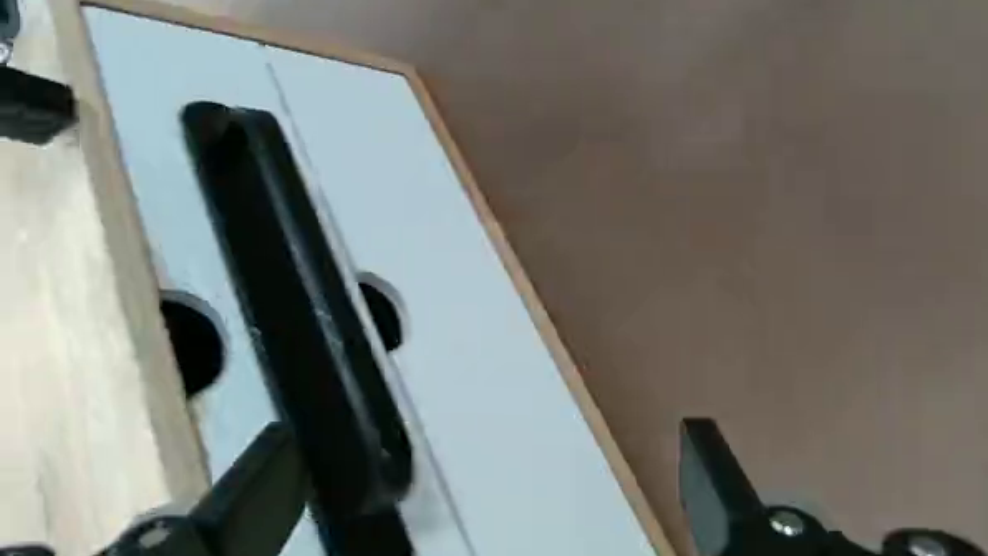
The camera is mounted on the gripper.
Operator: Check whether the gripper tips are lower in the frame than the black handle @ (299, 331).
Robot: Yes.
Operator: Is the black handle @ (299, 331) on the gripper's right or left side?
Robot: The lateral correction needed for the black handle @ (299, 331) is to the left.
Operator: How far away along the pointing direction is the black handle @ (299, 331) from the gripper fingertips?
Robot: Only counting the approach direction, the black handle @ (299, 331) is forward of the fingertip plane by 6.2 centimeters.
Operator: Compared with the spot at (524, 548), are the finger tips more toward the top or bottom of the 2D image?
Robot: The finger tips are nearer the top of the 2D image than the spot at (524, 548).
